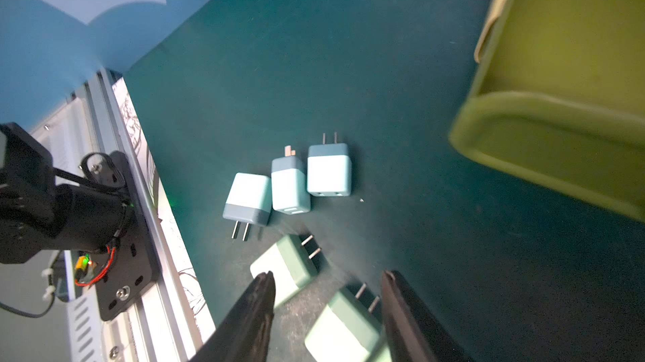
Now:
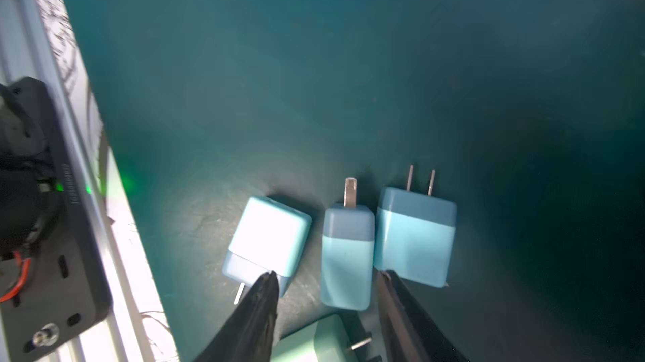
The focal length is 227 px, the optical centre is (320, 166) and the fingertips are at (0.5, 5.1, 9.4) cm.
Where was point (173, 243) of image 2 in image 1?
[196, 222]
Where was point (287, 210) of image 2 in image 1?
[257, 174]
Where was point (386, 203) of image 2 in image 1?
[309, 154]
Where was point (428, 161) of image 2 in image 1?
[336, 130]
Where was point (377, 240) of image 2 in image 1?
[306, 175]
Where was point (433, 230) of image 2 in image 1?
[335, 159]
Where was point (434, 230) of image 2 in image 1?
[336, 159]
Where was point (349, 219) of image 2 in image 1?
[284, 160]
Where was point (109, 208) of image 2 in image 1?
[159, 213]
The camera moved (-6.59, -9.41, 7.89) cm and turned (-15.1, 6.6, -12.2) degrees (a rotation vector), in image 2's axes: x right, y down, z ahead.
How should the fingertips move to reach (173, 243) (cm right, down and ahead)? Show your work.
Same point in image 1: (196, 222)
Lens distortion: small
With the camera's turn undone = (196, 222) rotated by (15.1, -6.6, 12.2) degrees = (159, 132)
Disparity in y = 132 - 243 = -111 px
Pixels from centre = 132 - 166 = -34 px
Depth = (focal length * move down - pixels from centre * move ahead) / disparity = (227 * (-9.41) - (-34) * 7.89) / (-111) = (-2136.07 - (-268.26)) / (-111) = -1867.81 / (-111) = 16.8 cm
Right of the camera: about -10.9 cm
Down from the camera: about 5.4 cm
From the fingertips = (right, down, depth) - fingertips = (-10.9, 5.4, 16.8) - (0.5, 5.1, 9.4) = (-11.4, 0.3, 7.4) cm
If I closed now, would that point be between the fingertips? no
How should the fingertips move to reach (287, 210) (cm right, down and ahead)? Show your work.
Same point in image 1: (257, 174)
Lens distortion: small
With the camera's turn undone = (257, 174) rotated by (15.1, -6.6, 12.2) degrees = (231, 95)
Disparity in y = 95 - 210 = -115 px
Pixels from centre = 95 - 166 = -71 px
Depth = (focal length * move down - pixels from centre * move ahead) / disparity = (227 * (-9.41) - (-71) * 7.89) / (-115) = (-2136.07 - (-560.19)) / (-115) = -1575.88 / (-115) = 13.7 cm
Right of the camera: about -2.0 cm
Down from the camera: about 2.5 cm
From the fingertips = (right, down, depth) - fingertips = (-2.0, 2.5, 13.7) - (0.5, 5.1, 9.4) = (-2.5, -2.6, 4.3) cm
If I closed now, would that point be between the fingertips? no
